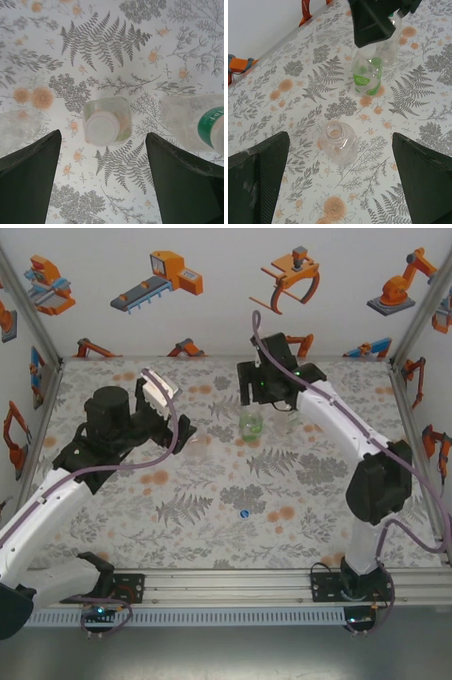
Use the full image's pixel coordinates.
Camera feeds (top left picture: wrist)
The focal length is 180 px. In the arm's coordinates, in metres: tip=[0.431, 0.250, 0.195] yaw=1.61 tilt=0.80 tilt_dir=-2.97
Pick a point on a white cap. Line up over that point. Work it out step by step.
White cap: at (102, 128)
Spot straight below the gripper: (106, 129)
Gap right in the image ≈ -0.004 m
Gap up in the image ≈ 0.001 m
Image right, in the arm's axes = (cos(yaw), sin(yaw)) = (cos(1.61), sin(1.61)) = (-0.039, 0.999)
Image up, in the arm's axes = (-sin(yaw), cos(yaw)) = (-0.999, -0.039)
Move = gap right × image right + gap up × image up = -0.004 × (-0.039, 0.999) + 0.001 × (-0.999, -0.039) = (-0.001, -0.004) m
Target = tip + move = (0.431, 0.250) + (-0.001, -0.004) = (0.430, 0.246) m
Length of the move = √((-0.001)² + (-0.004)²) = 0.004 m
Lined up before moving (within 0.02 m)? 0.004 < 0.02, so yes
